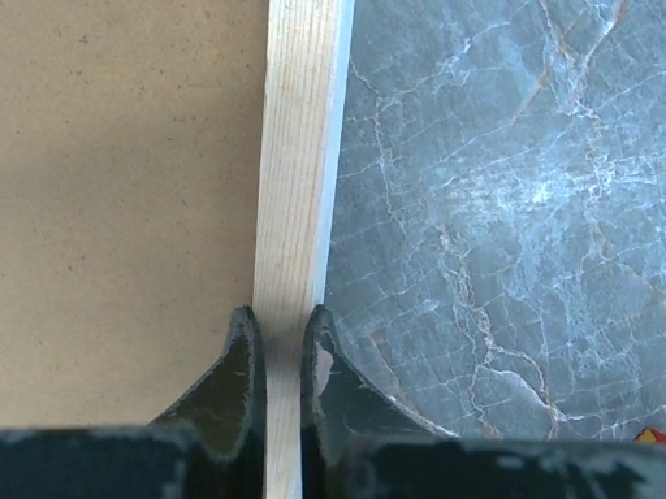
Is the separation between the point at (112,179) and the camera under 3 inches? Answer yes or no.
No.
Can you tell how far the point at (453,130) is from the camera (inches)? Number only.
7.2
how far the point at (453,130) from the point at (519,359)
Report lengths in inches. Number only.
3.5
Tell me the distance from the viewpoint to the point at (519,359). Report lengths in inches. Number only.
8.3
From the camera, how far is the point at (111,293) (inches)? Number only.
7.1
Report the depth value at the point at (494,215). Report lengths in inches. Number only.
7.5
